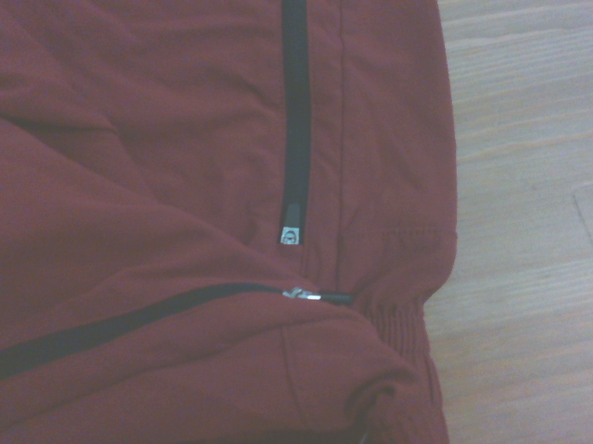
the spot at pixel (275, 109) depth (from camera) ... 350 millimetres
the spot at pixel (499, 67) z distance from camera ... 373 millimetres
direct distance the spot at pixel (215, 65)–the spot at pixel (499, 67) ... 185 millimetres
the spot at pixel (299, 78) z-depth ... 352 millimetres
